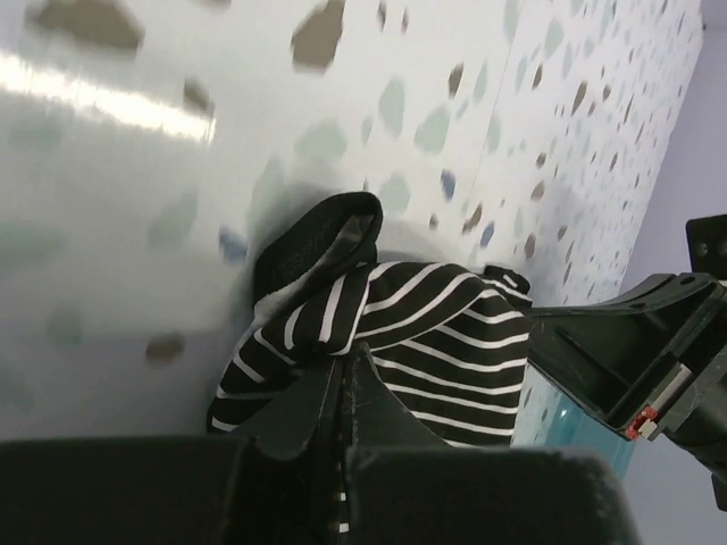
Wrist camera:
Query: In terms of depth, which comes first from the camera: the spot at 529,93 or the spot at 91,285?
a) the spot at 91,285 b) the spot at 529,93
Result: a
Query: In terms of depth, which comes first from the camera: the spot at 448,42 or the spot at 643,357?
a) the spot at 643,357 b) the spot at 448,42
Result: b
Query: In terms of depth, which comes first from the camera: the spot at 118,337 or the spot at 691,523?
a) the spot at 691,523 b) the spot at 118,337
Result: b
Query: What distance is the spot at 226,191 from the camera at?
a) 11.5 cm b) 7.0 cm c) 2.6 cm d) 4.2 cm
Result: a
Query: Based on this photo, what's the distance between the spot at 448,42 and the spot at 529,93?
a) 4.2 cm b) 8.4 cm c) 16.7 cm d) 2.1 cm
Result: b
